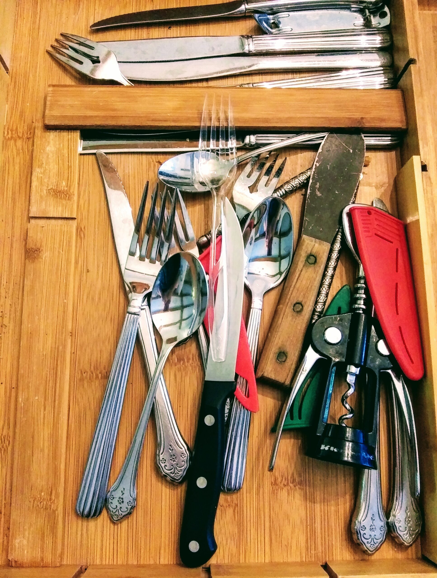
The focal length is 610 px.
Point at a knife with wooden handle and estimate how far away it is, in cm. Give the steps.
Position in the image: (312, 252)
Opposite edges: (272, 383), (348, 134)
Size in pixels = √((348 - 272)² + (383 - 134)²) = 260 px
True size ≈ 16.5 cm
Distance = focal length × true size / size in pixels = 610 × 16.5 / 260 = 38.7 cm
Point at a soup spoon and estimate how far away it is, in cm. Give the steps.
Position in the image: (173, 329)
Opposite edges: (116, 520), (192, 255)
Size in pixels = √((192 - 116)² + (520 - 255)²) = 276 px
True size ≈ 17.0 cm
Distance = focal length × true size / size in pixels = 610 × 17.0 / 276 = 37.6 cm
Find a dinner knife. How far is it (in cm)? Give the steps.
Position in the image: (214, 415)
Opposite edges: (194, 565), (229, 201)
Size in pixels = √((229 - 194)² + (565 - 201)²) = 366 px
True size ≈ 20.9 cm
Distance = focal length × true size / size in pixels = 610 × 20.9 / 366 = 34.8 cm
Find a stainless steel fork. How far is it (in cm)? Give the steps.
Position in the image: (124, 351)
Opposite edges: (87, 515), (157, 185)
Size in pixels = √((157 - 87)² + (515 - 185)²) = 337 px
True size ≈ 20.3 cm
Distance = focal length × true size / size in pixels = 610 × 20.3 / 337 = 36.7 cm
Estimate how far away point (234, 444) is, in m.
0.357
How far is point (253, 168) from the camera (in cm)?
40.2
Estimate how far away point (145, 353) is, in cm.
37.0
